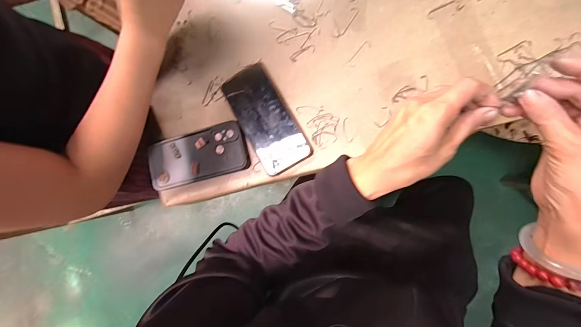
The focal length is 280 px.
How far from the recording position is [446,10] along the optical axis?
38.1cm

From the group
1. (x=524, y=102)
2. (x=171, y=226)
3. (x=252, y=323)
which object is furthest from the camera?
(x=171, y=226)

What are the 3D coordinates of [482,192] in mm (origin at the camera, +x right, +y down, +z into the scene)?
(468, 70, 675)

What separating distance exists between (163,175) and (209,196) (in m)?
0.081

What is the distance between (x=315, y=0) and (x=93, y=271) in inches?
66.56

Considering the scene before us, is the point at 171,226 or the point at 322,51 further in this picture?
the point at 171,226

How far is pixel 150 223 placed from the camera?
1.353 meters

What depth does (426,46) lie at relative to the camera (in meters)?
0.386

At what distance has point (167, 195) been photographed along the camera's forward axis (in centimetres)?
46.8

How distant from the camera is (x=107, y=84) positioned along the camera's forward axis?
12.33 inches

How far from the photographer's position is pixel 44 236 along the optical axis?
1.447 m

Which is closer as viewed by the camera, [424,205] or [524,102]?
[524,102]

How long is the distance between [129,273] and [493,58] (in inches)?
64.21

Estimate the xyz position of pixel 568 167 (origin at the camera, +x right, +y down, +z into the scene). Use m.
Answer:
(0.203, 0.003, 0.203)

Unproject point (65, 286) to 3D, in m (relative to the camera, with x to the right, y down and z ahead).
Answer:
(-1.156, 0.634, 1.420)

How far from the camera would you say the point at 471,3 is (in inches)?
14.66

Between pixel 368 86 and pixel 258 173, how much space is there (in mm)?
212

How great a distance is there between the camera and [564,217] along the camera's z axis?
216mm

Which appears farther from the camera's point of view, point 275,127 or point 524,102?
point 275,127

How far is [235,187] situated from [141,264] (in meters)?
1.217

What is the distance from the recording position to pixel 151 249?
1.358m

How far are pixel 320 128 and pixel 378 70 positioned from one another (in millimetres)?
117

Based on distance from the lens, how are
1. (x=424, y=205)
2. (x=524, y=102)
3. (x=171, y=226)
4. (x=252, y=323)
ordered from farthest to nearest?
(x=171, y=226), (x=424, y=205), (x=524, y=102), (x=252, y=323)
